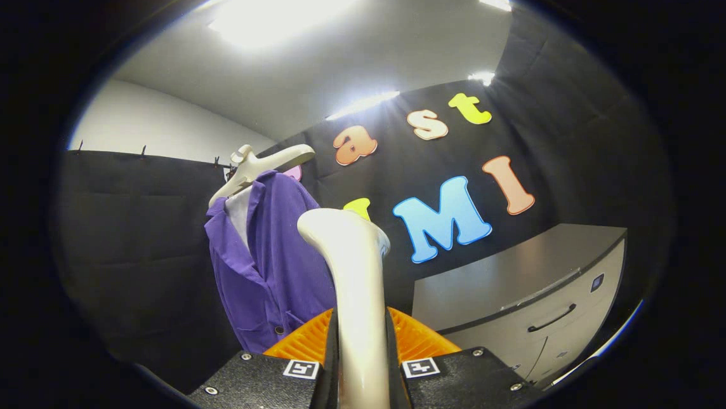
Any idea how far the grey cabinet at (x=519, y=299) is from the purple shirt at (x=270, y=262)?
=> Around 0.479 m.
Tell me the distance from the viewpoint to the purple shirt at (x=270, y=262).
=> I'd say 0.376 m.
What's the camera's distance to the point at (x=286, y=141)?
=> Maybe 1.190 m.
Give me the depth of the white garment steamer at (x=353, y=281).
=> I'd say 0.125 m.
